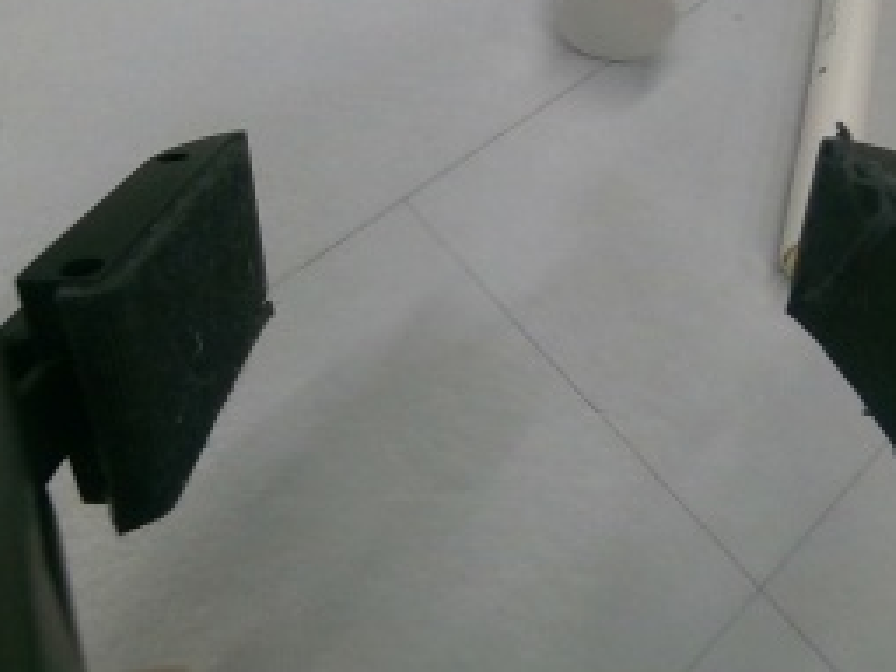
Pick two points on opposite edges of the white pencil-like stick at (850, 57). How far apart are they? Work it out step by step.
Actual span ≈ 1.2 cm
Endpoints: (816, 51), (872, 61)
Apparent span = sqrt((872 - 816)^2 + (61 - 51)^2) = 57 px
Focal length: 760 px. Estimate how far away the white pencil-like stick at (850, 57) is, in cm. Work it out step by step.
Depth = focal length * actual span / apparent span = 760 * 1.2 / 57 = 16.0 cm
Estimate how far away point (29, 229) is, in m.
0.14
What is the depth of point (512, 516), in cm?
12.2
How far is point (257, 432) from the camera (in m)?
0.12
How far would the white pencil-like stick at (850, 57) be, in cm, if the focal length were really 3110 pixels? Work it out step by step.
Depth = focal length * actual span / apparent span = 3110 * 1.2 / 57 = 65.5 cm
